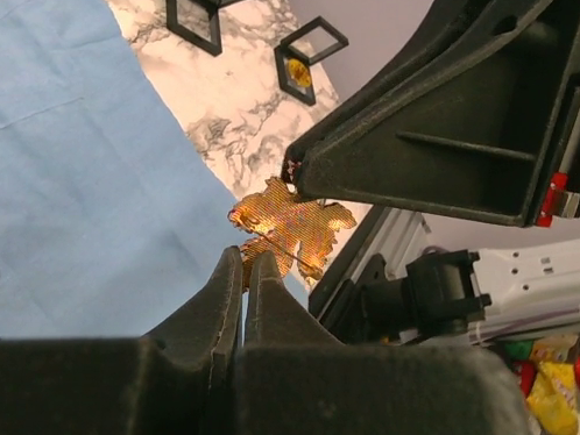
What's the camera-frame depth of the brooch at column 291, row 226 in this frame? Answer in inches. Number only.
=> 6.0
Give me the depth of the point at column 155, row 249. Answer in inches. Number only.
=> 13.8
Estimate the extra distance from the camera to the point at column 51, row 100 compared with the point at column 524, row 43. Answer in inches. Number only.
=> 6.9
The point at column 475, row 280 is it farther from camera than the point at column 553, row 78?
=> Yes.
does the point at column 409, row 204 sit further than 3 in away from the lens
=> Yes.
